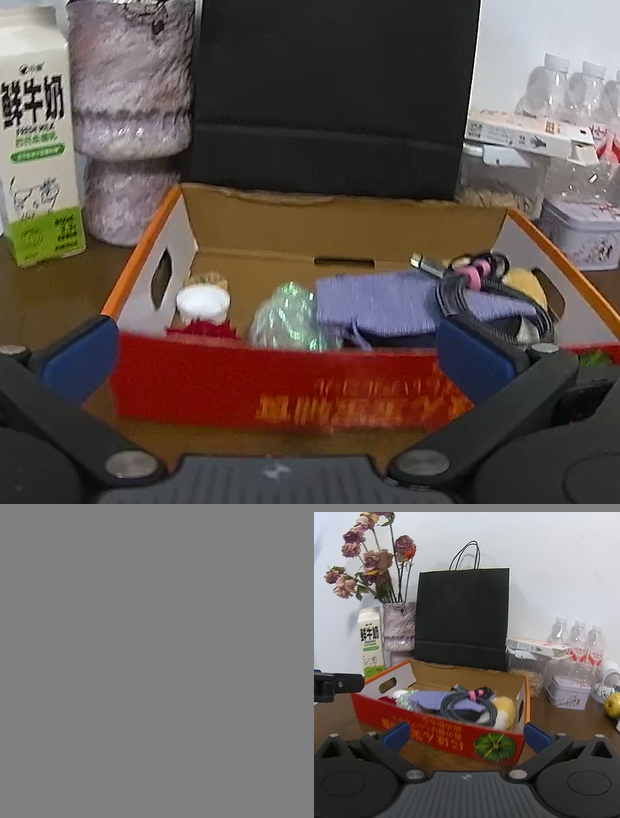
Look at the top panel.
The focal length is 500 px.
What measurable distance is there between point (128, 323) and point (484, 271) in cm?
23.9

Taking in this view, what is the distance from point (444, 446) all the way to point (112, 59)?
1.335ft

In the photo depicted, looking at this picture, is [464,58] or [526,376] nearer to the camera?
[526,376]

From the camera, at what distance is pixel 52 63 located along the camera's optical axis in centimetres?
35.7

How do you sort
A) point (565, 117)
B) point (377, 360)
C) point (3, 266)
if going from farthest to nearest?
point (565, 117)
point (3, 266)
point (377, 360)

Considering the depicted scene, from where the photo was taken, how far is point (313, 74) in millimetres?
418

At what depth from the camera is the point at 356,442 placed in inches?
11.15

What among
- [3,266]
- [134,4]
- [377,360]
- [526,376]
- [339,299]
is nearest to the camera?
[526,376]

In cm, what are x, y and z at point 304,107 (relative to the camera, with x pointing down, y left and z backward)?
(-12.8, 0.4, -43.1)

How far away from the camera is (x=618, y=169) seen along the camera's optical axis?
0.56 meters

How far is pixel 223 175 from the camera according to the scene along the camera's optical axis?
450mm

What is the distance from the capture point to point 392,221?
0.47 m

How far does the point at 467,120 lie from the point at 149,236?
0.978 feet

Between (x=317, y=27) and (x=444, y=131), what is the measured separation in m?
0.15

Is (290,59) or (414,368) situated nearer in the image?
(414,368)

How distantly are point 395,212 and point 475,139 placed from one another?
0.11 meters

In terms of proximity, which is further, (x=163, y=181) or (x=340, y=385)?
(x=163, y=181)

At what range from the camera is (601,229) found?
0.49 metres

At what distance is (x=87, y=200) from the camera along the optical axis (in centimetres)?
46.1

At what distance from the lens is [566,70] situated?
51.0 cm

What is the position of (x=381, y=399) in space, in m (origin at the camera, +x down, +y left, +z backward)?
(0.083, -0.040, -0.271)

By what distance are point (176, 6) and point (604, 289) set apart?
51.5 centimetres

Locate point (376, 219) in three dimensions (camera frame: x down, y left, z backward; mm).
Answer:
(-30, -62, -464)
